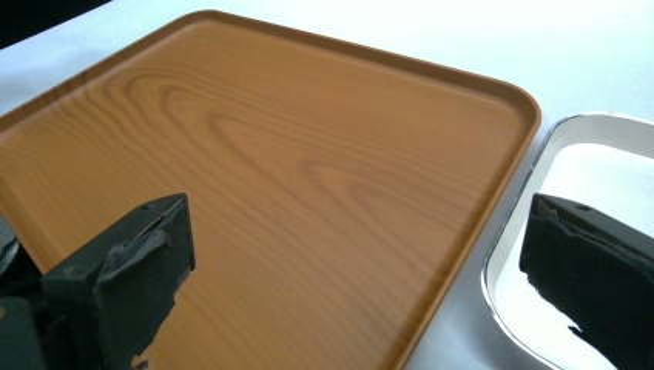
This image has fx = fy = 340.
What's the distance to the point at [395, 256] from the camera position?
=> roughly 168 millimeters
What's the distance to the point at [56, 207] from the camera position?
=> roughly 225 millimeters
What's the distance to the point at [276, 327] from the camera position?
=> roughly 155 millimeters
